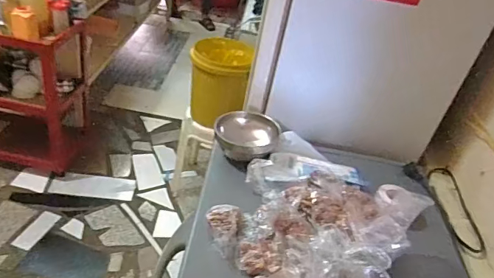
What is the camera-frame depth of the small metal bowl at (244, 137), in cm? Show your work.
Edge pixels: (213, 133), (281, 133)
Physical size across the view ≈ 15.8 cm
Size in the image = 281 − 213 = 68 px
Focal length ≈ 420 px
Depth = focal length × physical size ÷ size in the image = 420 × 15.8 ÷ 68 = 97.6 cm
